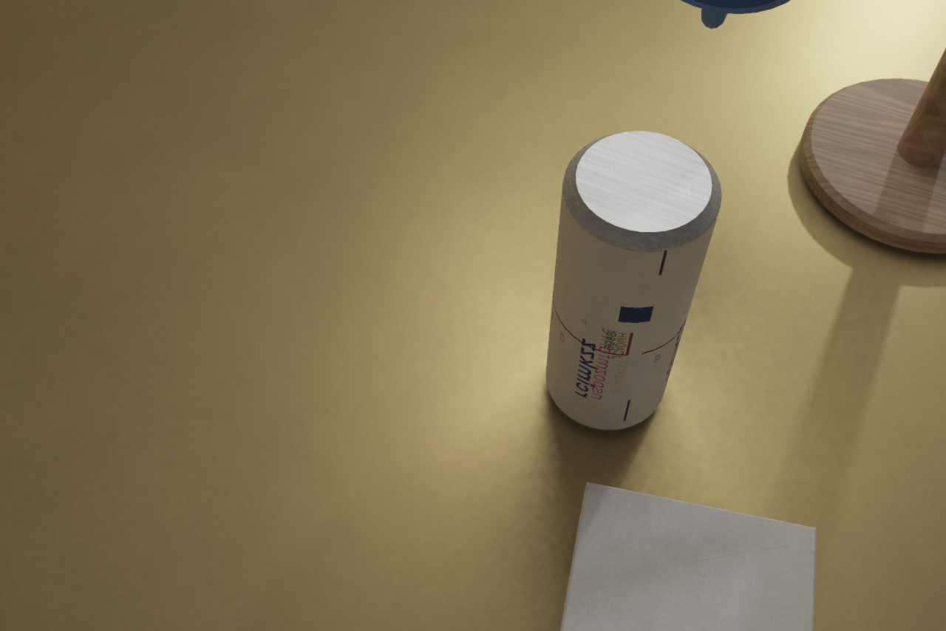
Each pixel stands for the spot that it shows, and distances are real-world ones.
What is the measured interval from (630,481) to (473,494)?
0.218 feet

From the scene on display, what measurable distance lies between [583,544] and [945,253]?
0.253 metres

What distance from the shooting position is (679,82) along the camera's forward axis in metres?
0.534

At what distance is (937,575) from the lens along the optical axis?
0.374 m

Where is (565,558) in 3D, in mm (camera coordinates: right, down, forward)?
(37, 98, 380)

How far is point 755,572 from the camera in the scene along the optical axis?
0.329 metres

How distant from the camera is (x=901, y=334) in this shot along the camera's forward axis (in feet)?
1.434

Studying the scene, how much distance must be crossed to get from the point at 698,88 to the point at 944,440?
0.763ft

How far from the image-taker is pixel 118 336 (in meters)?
0.444

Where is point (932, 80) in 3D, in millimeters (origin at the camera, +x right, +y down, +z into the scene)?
(216, -111, 445)

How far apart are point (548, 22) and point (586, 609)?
367 mm

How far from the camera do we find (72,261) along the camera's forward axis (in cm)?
47.0

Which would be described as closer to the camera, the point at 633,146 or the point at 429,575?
the point at 633,146

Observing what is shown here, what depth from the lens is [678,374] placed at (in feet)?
1.402

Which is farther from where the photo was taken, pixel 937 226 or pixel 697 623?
pixel 937 226

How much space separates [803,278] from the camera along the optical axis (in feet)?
1.496

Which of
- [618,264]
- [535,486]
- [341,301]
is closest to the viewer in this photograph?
[618,264]

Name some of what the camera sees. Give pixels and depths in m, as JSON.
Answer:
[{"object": "can", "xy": [626, 273], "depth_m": 0.315}]
